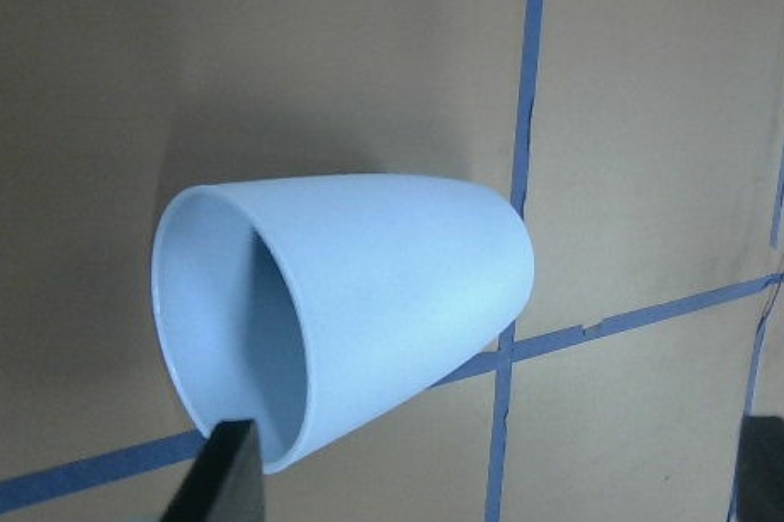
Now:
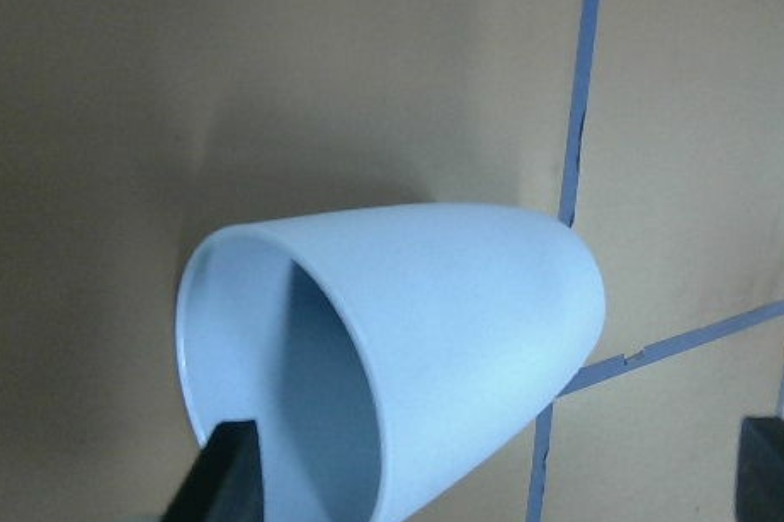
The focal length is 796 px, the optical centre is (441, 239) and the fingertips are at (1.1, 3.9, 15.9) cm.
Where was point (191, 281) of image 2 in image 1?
[164, 235]
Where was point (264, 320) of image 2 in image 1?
[230, 272]
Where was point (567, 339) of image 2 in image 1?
[496, 303]
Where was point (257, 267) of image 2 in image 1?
[221, 226]
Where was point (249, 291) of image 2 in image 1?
[215, 246]
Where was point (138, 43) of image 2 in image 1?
[127, 23]
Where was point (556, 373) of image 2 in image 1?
[482, 333]
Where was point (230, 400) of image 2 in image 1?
[201, 344]
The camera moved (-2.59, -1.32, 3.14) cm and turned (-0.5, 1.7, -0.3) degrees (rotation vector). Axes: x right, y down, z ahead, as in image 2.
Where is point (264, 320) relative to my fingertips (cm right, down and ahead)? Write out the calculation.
In image 1: (230, 272)
Lens distortion: small
With the camera's turn undone = (230, 272) rotated by (0.5, -1.7, 0.3) degrees = (204, 264)
Disparity in x = 204 - 264 = -60 px
Pixels from centre = 204 - 441 = -237 px
Depth = (focal length · move right - pixels from centre · move ahead) / disparity = (796 · (-2.59) - (-237) · 3.14) / (-60) = (-2061.64 - (-744.18)) / (-60) = -1317.46 / (-60) = 22.0 cm
Right of the camera = (x - centre x) · depth / focal length = (264 - 441) · 22.0 / 796 = -4.9 cm
Down from the camera = (y - centre y) · depth / focal length = (320 - 239) · 22.0 / 796 = 2.2 cm
Offset = (right, down, depth) - fingertips = (-4.9, 2.2, 22.0) - (1.1, 3.9, 15.9) = (-6.0, -1.7, 6.1) cm
Is that point where the fingertips would close? no
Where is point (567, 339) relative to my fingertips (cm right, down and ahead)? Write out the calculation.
In image 1: (496, 303)
Lens distortion: small
With the camera's turn undone = (496, 303) rotated by (0.5, -1.7, 0.3) degrees = (472, 296)
Disparity in x = 472 - 567 = -95 px
Pixels from centre = 472 - 441 = 31 px
Depth = (focal length · move right - pixels from centre · move ahead) / disparity = (796 · (-2.59) - 31 · 3.14) / (-95) = (-2061.64 - 97.34) / (-95) = -2158.98 / (-95) = 22.7 cm
Right of the camera = (x - centre x) · depth / focal length = (567 - 441) · 22.7 / 796 = 3.6 cm
Down from the camera = (y - centre y) · depth / focal length = (339 - 239) · 22.7 / 796 = 2.9 cm
Offset = (right, down, depth) - fingertips = (3.6, 2.9, 22.7) - (1.1, 3.9, 15.9) = (2.5, -1.0, 6.8) cm
Is that point where the fingertips would close? no
